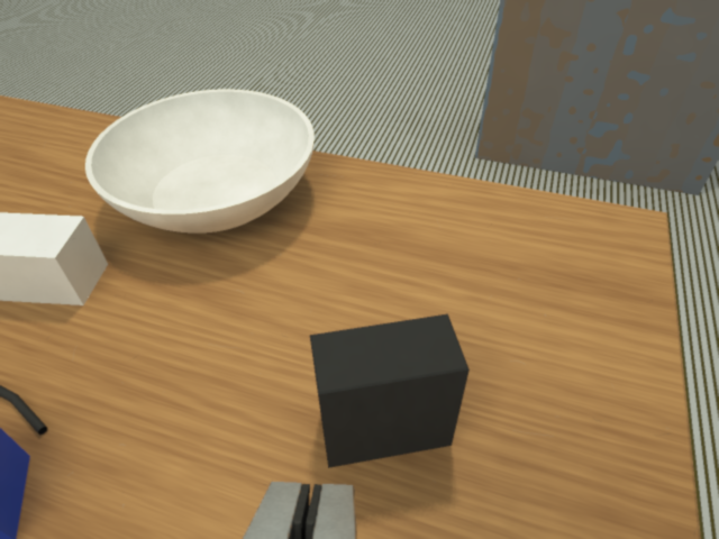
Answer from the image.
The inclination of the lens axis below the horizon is 46°.
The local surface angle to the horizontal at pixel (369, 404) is 90°.
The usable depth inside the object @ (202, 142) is 0.04m.
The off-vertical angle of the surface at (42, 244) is 90°.
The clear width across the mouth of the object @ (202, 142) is 0.16m.
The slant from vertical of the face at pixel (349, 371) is 90°.
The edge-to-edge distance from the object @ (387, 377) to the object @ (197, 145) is 0.13m.
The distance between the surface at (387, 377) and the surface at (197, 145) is 0.32m.
